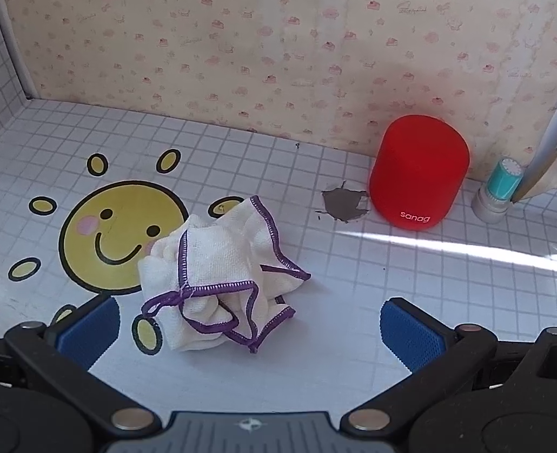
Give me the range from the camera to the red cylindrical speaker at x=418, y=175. Roughly 0.292 m
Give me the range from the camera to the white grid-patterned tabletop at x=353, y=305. Roughly 0.302 m
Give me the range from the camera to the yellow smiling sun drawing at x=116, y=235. Roughly 0.324 m
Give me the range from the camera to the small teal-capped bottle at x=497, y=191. Roughly 0.329 m
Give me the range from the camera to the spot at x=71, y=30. Roughly 0.338 m
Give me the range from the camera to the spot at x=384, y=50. Roughly 0.295 m
